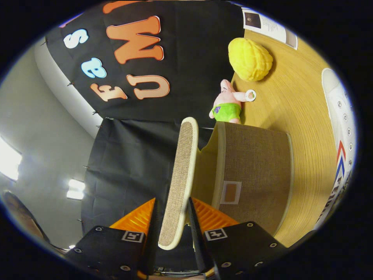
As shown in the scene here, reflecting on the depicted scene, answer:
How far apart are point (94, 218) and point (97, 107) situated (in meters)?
1.37

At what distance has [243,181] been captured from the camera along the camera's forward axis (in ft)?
0.49

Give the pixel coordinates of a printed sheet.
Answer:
(269, 25)

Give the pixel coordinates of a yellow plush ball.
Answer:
(249, 58)

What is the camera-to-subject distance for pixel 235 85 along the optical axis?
0.54 m

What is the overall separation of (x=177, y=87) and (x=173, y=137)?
50.9cm

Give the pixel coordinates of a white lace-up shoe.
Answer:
[342,127]

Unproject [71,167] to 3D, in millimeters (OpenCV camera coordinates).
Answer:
(-1917, 507, 1452)

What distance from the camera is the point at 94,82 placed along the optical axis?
746mm

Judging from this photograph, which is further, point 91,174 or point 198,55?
point 91,174

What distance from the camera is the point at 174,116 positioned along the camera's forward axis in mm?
1138

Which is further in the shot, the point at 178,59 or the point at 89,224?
the point at 89,224

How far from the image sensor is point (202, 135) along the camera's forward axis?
111.6 cm

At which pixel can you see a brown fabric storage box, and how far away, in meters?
[256,163], 0.163 meters

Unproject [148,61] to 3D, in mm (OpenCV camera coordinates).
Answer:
(-201, -529, 587)

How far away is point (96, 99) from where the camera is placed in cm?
98.8

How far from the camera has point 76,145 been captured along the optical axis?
1561 millimetres

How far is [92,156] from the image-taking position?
41.44 inches

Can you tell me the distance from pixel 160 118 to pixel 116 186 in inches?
33.24

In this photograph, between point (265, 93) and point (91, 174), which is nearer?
point (265, 93)

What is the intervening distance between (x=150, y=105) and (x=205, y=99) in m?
0.47

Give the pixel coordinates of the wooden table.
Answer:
(298, 105)
